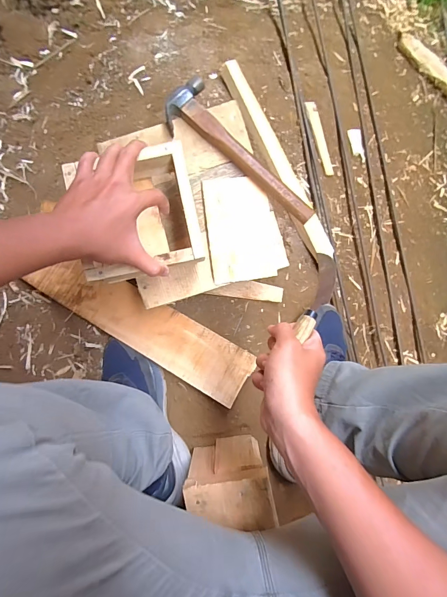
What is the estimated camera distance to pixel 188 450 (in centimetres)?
56.7

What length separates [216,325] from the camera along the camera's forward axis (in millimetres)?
591

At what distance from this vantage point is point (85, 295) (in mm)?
612

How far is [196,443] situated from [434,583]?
1.282 feet

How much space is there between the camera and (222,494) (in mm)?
452

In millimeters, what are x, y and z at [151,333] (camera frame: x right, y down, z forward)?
(-127, 61, 594)

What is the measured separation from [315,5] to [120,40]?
1.480ft

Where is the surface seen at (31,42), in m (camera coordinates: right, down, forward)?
(-0.392, -0.521, 0.684)

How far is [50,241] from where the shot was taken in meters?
0.301

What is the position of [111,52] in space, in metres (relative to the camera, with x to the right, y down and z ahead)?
(-0.212, -0.465, 0.636)

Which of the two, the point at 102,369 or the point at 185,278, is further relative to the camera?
the point at 102,369

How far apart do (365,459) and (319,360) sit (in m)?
0.185

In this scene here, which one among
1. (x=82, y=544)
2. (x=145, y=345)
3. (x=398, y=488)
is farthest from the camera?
(x=145, y=345)

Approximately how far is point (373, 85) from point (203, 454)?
2.730 feet

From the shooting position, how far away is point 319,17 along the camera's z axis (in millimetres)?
747

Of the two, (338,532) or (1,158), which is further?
(1,158)

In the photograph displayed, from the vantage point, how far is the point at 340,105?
2.307ft

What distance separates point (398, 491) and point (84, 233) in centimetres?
39.0

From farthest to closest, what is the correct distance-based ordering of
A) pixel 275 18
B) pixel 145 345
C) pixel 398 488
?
pixel 275 18 → pixel 145 345 → pixel 398 488

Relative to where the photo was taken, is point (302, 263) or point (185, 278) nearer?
point (185, 278)

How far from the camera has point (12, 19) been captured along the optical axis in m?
0.676

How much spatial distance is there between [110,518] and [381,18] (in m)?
1.080

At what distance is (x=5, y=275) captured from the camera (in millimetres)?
268
